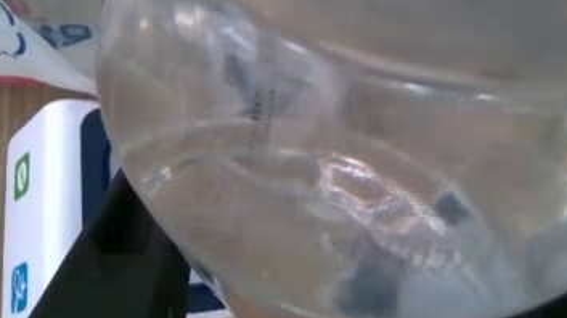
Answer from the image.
From the viewpoint of this photo, the spot at (20,164) is 217 mm away.
From where the picture was taken, the spot at (29,10) is about 265 mm away.
The distance of the spot at (45,201) from the spot at (20,164) is about 33 mm.
Measured from the camera, the closer of the spot at (18,216) and the spot at (26,110) is the spot at (18,216).
